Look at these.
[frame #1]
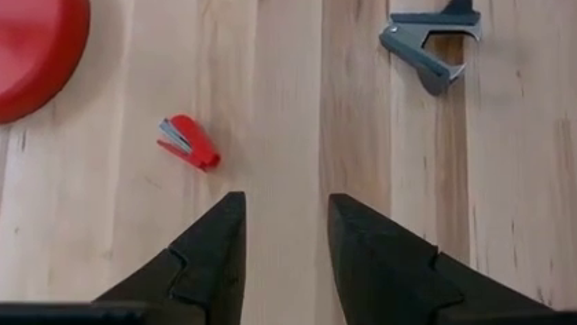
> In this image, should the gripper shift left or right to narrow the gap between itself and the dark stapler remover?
Right
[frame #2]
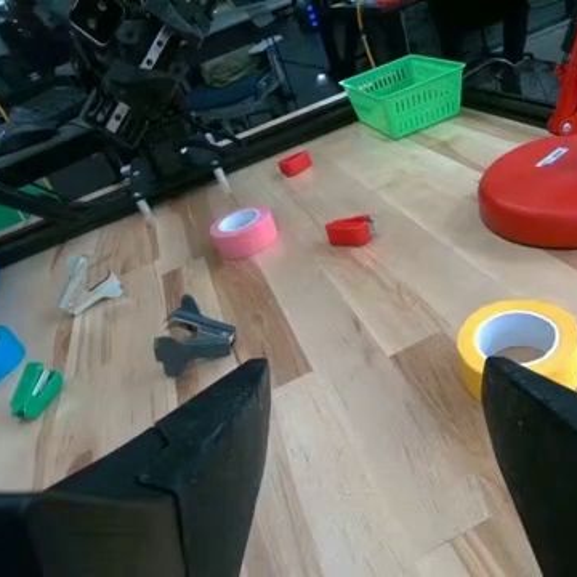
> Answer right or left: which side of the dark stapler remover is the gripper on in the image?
Right
